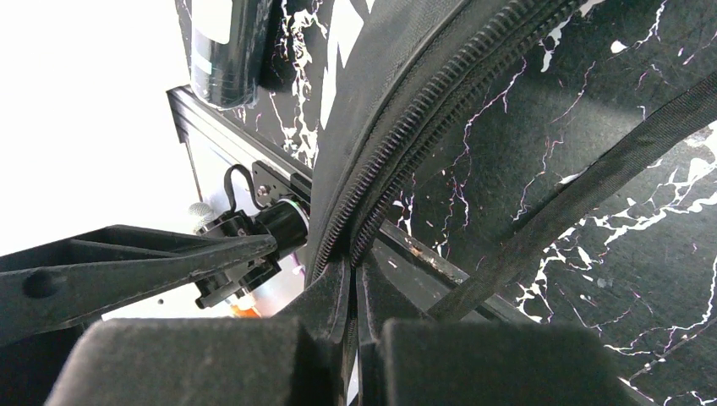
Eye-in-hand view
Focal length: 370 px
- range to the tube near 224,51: 13.2in
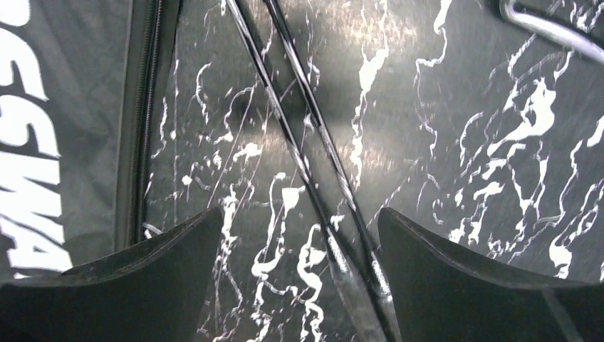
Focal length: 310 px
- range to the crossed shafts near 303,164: 9.0in
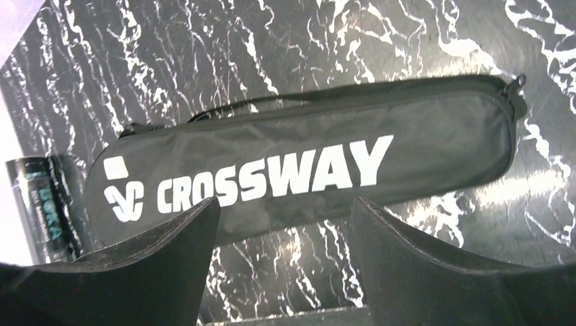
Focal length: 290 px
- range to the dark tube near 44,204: 25.4in
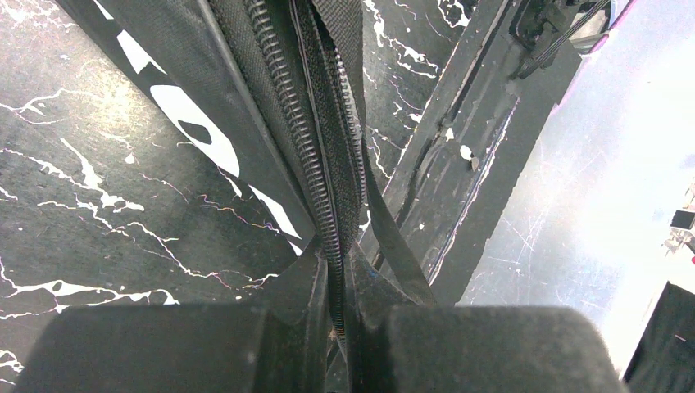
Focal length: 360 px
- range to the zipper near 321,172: 3.9in
